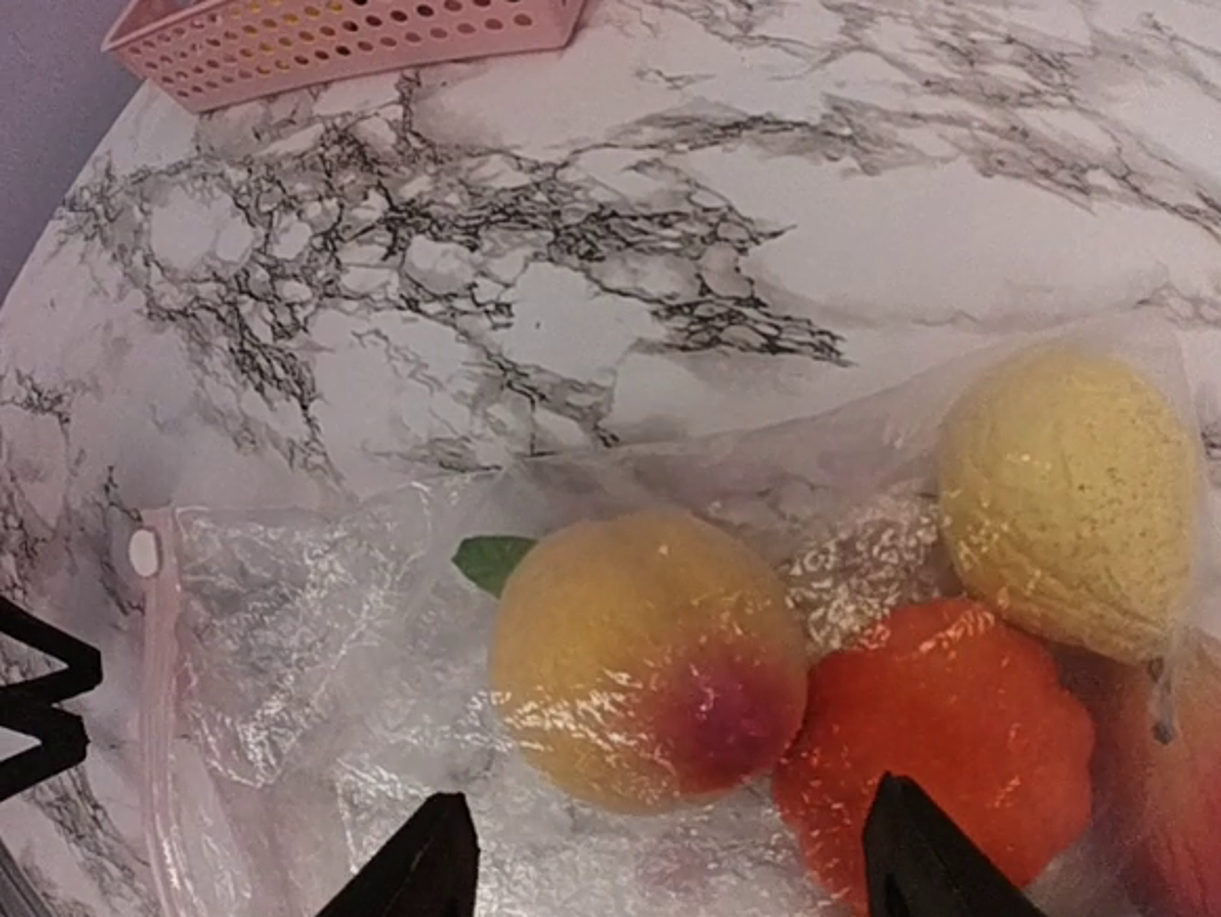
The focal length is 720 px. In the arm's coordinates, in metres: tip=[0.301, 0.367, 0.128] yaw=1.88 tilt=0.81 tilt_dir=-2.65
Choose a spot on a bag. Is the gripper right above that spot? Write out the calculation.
Bag: at (674, 676)
Going straight down, the gripper lands at: (711, 784)
Gap right in the image: about -0.007 m
Gap up in the image: about 0.023 m
Image right, in the arm's axes = (cos(yaw), sin(yaw)) = (cos(1.88), sin(1.88)) = (-0.304, 0.953)
Image up, in the arm's axes = (-sin(yaw), cos(yaw)) = (-0.953, -0.304)
Move = gap right * image right + gap up * image up = -0.007 * (-0.304, 0.953) + 0.023 * (-0.953, -0.304) = (-0.020, -0.014) m
Goal = tip + move = (0.301, 0.367) + (-0.020, -0.014) = (0.281, 0.353) m
Length of the move = sqrt((-0.020)^2 + (-0.014)^2) = 0.024 m
Lined up (within 0.02 m)? 0.024 >= 0.02, so no
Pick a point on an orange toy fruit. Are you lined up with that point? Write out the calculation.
Orange toy fruit: at (945, 697)
Going straight down, the gripper lands at: (711, 784)
Gap right in the image: about 0.051 m
Gap up in the image: about 0.016 m
Image right, in the arm's axes = (cos(yaw), sin(yaw)) = (cos(1.88), sin(1.88)) = (-0.304, 0.953)
Image up, in the arm's axes = (-sin(yaw), cos(yaw)) = (-0.953, -0.304)
Move = gap right * image right + gap up * image up = 0.051 * (-0.304, 0.953) + 0.016 * (-0.953, -0.304) = (-0.031, 0.044) m
Goal = tip + move = (0.301, 0.367) + (-0.031, 0.044) = (0.270, 0.411) m
Length of the move = sqrt((-0.031)^2 + 0.044^2) = 0.054 m
Lined up (within 0.02 m)? 0.054 >= 0.02, so no
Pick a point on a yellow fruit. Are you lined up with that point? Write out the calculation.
Yellow fruit: at (1070, 460)
Going straight down, the gripper lands at: (711, 784)
Gap right in the image: about 0.081 m
Gap up in the image: about 0.063 m
Image right, in the arm's axes = (cos(yaw), sin(yaw)) = (cos(1.88), sin(1.88)) = (-0.304, 0.953)
Image up, in the arm's axes = (-sin(yaw), cos(yaw)) = (-0.953, -0.304)
Move = gap right * image right + gap up * image up = 0.081 * (-0.304, 0.953) + 0.063 * (-0.953, -0.304) = (-0.085, 0.058) m
Goal = tip + move = (0.301, 0.367) + (-0.085, 0.058) = (0.216, 0.425) m
Length of the move = sqrt((-0.085)^2 + 0.058^2) = 0.103 m
Lined up (within 0.02 m)? 0.103 >= 0.02, so no
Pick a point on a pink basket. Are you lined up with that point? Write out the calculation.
Pink basket: at (343, 19)
Going straight down, the gripper lands at: (711, 784)
Gap right in the image: about -0.169 m
Gap up in the image: about 0.314 m
Image right, in the arm's axes = (cos(yaw), sin(yaw)) = (cos(1.88), sin(1.88)) = (-0.304, 0.953)
Image up, in the arm's axes = (-sin(yaw), cos(yaw)) = (-0.953, -0.304)
Move = gap right * image right + gap up * image up = -0.169 * (-0.304, 0.953) + 0.314 * (-0.953, -0.304) = (-0.248, -0.257) m
Goal = tip + move = (0.301, 0.367) + (-0.248, -0.257) = (0.053, 0.110) m
Length of the move = sqrt((-0.248)^2 + (-0.257)^2) = 0.357 m
Lined up (within 0.02 m)? 0.357 >= 0.02, so no
